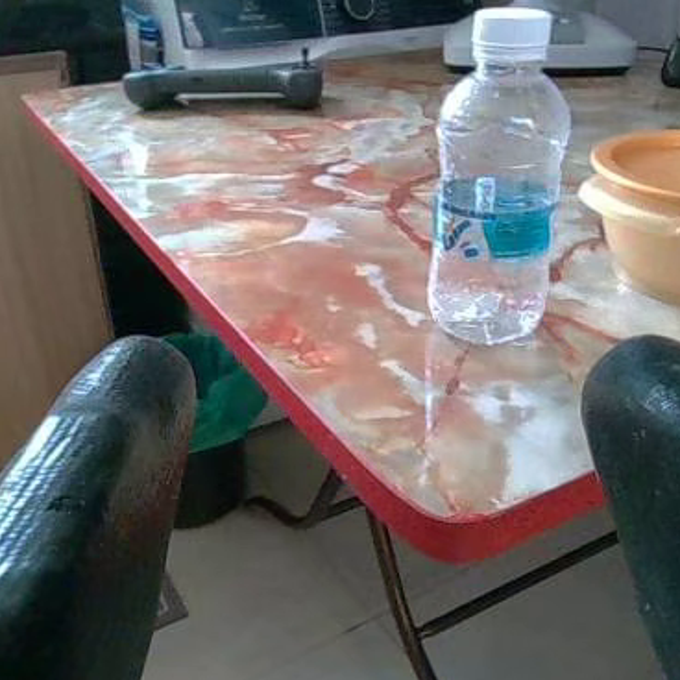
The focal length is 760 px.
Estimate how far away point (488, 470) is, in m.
0.27
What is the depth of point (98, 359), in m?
0.10
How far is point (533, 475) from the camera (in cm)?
26.3
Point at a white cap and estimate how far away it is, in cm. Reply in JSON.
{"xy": [510, 32], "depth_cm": 28.9}
